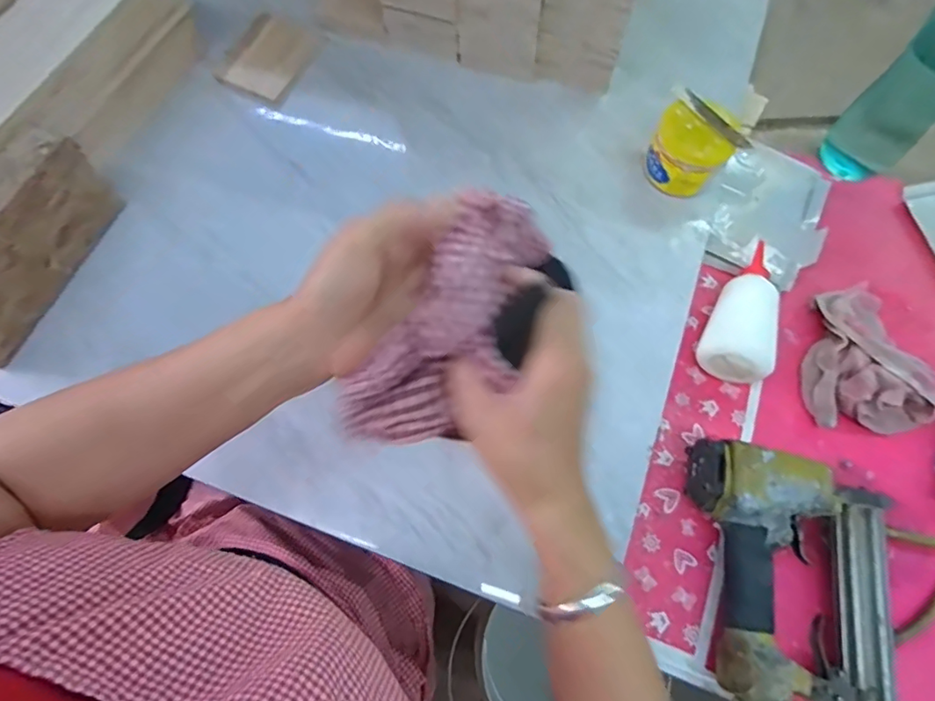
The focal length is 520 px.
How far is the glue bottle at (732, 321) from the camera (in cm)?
51.4
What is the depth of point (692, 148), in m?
0.51
